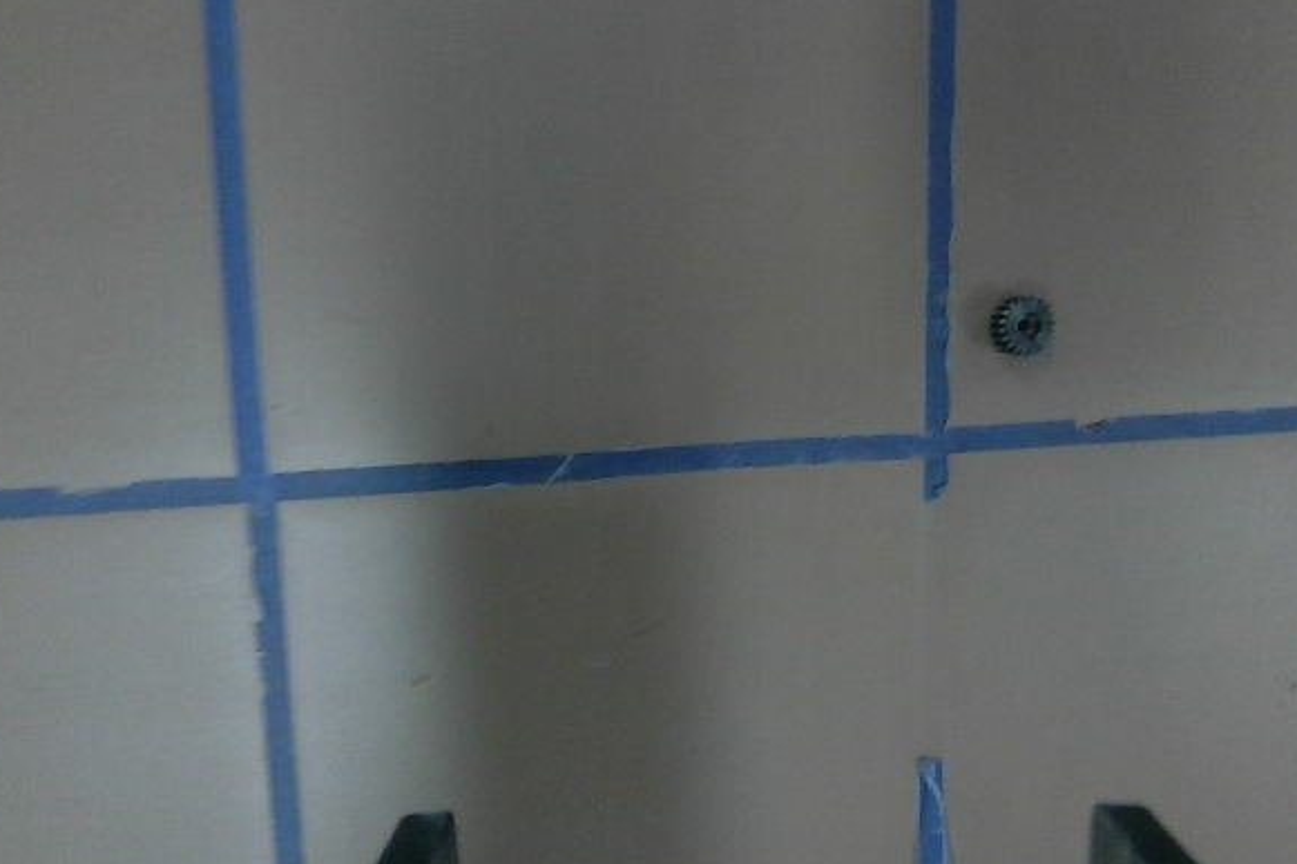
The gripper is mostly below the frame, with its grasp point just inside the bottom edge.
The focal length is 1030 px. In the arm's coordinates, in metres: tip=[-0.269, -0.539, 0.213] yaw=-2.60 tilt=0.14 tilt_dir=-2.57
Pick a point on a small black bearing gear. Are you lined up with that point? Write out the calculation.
Small black bearing gear: pixel (1021, 322)
Where the gripper would land: (641, 553)
Offset right in the image: about 0.142 m
Offset up in the image: about 0.080 m
Image right, in the arm's axes = (cos(yaw), sin(yaw)) = (cos(-2.60), sin(-2.60)) = (-0.857, -0.516)
Image up, in the arm's axes = (-sin(yaw), cos(yaw)) = (0.516, -0.857)
Move = offset right * image right + offset up * image up = 0.142 * (-0.857, -0.516) + 0.080 * (0.516, -0.857) = (-0.080, -0.142) m
Target = tip + move = (-0.269, -0.539) + (-0.080, -0.142) = (-0.349, -0.681) m
Distance to move = sqrt((-0.080)^2 + (-0.142)^2) = 0.163 m
Lined up (within 0.02 m)? 0.163 >= 0.02, so no
